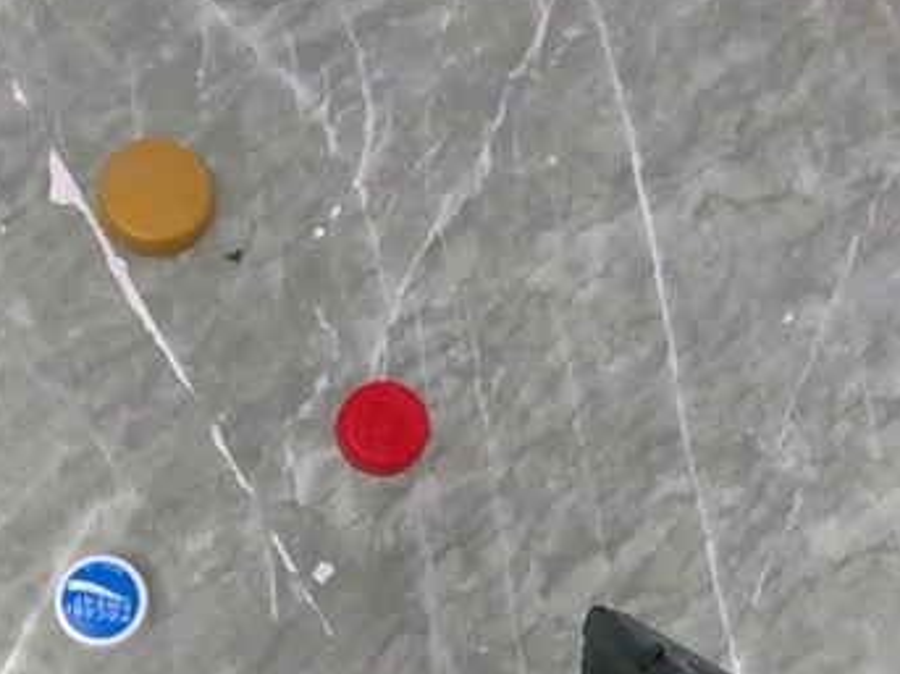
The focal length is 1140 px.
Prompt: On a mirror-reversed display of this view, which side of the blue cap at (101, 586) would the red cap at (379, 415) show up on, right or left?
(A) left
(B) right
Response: A

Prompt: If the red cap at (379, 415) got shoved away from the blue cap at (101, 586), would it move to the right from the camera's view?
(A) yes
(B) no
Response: A

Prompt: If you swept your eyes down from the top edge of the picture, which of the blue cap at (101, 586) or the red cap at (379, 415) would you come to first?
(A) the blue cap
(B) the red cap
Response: B

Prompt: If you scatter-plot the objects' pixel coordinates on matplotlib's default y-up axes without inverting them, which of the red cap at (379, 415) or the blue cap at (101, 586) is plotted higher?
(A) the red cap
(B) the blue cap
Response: B

